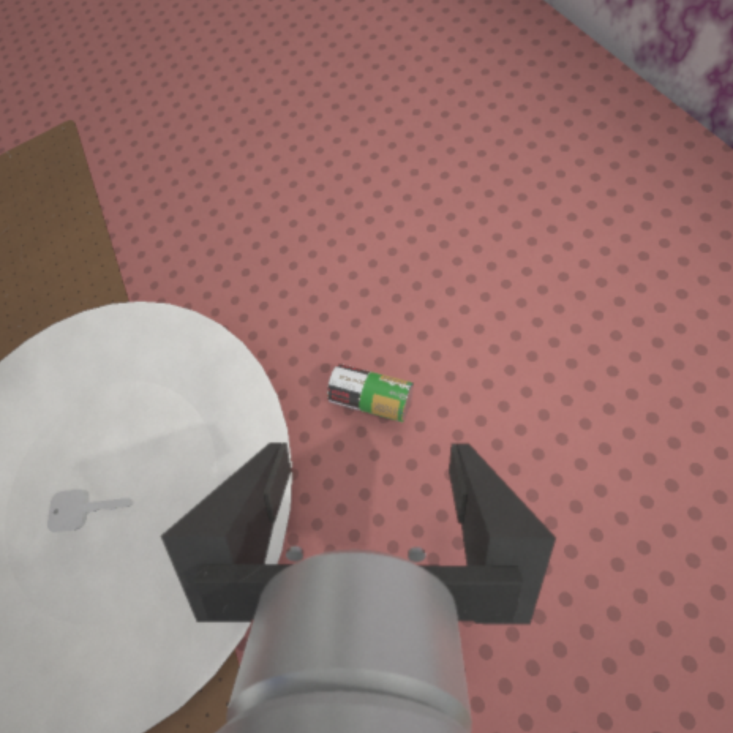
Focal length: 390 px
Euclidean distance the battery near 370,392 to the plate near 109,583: 8.0 inches
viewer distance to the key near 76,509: 10.7 inches
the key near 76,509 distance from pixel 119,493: 1.1 inches
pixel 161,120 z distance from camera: 14.8 inches
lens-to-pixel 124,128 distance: 15.0 inches
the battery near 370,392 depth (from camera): 9.3 inches
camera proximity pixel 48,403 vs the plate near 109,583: the plate near 109,583
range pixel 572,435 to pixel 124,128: 18.7 inches
